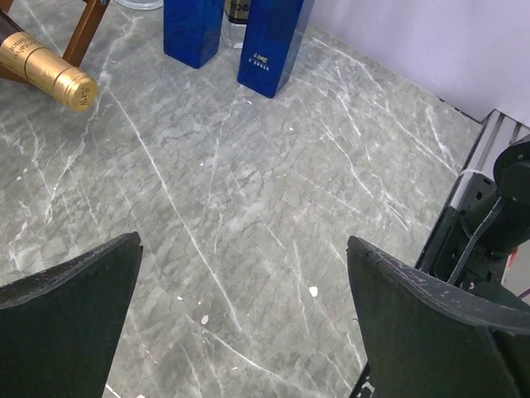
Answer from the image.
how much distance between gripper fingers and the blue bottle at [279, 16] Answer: Approx. 355 millimeters.
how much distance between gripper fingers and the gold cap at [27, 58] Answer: Approx. 218 millimeters.
